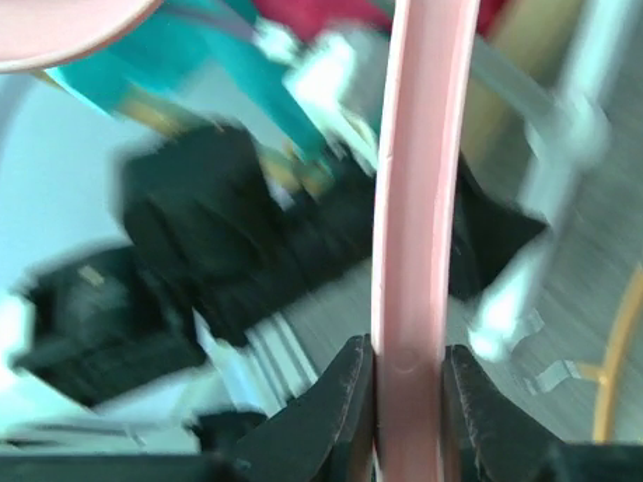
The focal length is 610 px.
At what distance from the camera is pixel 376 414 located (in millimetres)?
118

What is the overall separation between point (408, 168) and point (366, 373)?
41 mm

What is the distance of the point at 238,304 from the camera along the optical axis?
0.33 metres

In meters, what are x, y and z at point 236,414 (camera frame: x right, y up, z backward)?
(-0.069, -0.144, -0.514)

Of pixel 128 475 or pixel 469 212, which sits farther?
pixel 469 212

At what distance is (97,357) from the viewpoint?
326 millimetres

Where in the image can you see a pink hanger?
(416, 188)

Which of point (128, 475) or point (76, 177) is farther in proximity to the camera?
point (76, 177)

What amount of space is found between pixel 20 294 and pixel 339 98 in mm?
201

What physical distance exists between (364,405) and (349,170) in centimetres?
26.1

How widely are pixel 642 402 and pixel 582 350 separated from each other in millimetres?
57

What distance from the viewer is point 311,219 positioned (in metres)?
0.34

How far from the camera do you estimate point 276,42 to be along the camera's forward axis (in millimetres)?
373

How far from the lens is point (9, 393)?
33.3 centimetres

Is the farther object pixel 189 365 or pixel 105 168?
pixel 105 168

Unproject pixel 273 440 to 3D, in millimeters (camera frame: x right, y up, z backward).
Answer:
(-6, -27, -84)

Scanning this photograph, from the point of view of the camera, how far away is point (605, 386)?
0.38 metres

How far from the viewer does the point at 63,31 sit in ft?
0.40
